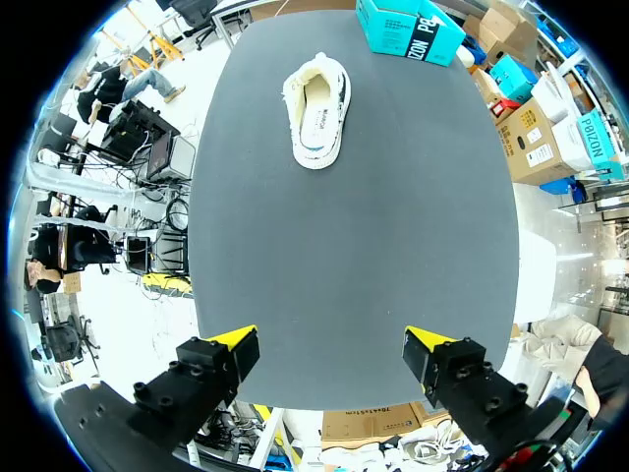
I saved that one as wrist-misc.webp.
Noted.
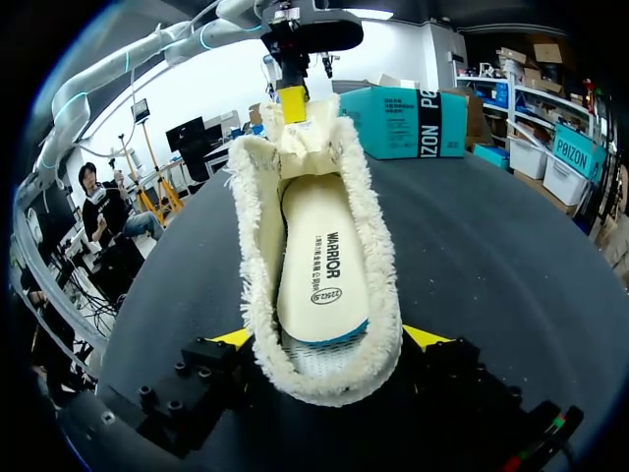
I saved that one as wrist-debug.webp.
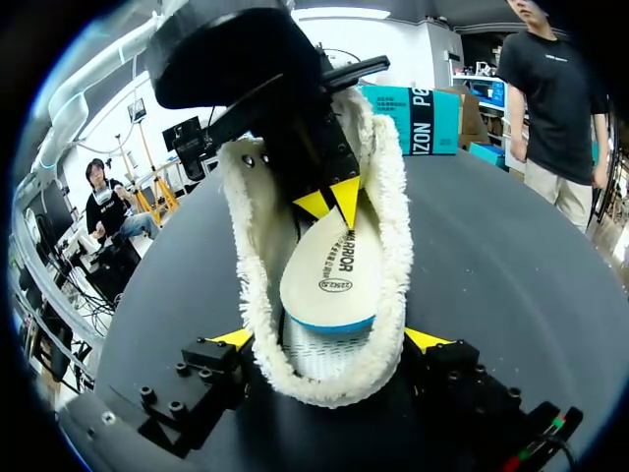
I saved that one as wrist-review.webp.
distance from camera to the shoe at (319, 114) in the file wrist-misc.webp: 12 inches
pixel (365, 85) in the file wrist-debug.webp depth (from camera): 76 inches
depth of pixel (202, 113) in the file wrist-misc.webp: 47 inches
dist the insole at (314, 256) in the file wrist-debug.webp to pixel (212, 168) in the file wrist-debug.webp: 58 inches
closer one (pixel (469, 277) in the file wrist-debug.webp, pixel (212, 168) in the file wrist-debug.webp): pixel (469, 277) in the file wrist-debug.webp
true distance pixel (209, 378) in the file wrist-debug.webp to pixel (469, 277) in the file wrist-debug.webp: 7 inches
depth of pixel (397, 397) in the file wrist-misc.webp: 13 inches
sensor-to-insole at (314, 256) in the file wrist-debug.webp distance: 4 inches
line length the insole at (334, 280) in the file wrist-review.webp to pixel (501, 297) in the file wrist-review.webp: 5 inches
